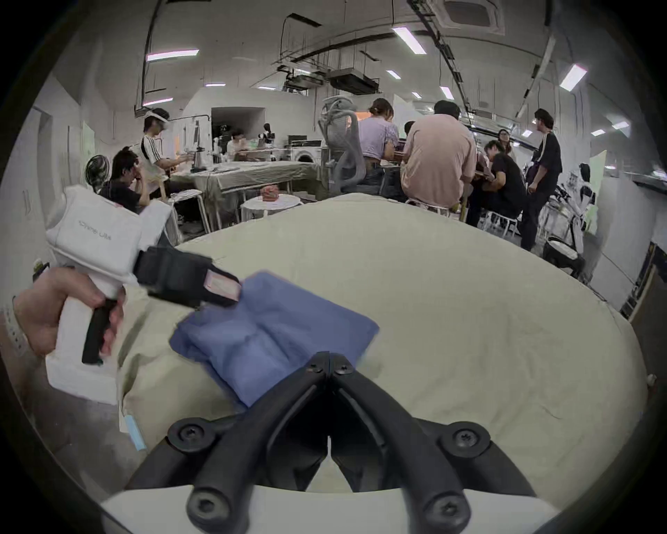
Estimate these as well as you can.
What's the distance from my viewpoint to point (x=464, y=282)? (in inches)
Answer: 16.4 inches
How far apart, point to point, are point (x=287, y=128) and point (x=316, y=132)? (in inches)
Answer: 46.2 inches
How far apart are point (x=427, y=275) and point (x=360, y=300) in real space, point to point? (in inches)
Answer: 7.7 inches
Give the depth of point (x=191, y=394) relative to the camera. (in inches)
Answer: 6.8 inches
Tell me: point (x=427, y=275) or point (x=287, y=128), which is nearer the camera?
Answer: Point (x=427, y=275)
